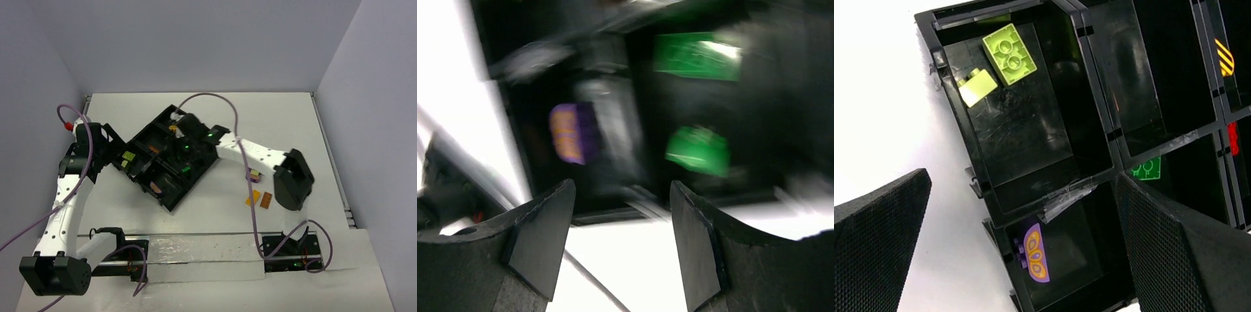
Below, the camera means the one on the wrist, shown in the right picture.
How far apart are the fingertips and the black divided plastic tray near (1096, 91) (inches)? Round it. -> 6 in
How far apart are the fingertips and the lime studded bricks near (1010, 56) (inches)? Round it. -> 7 in
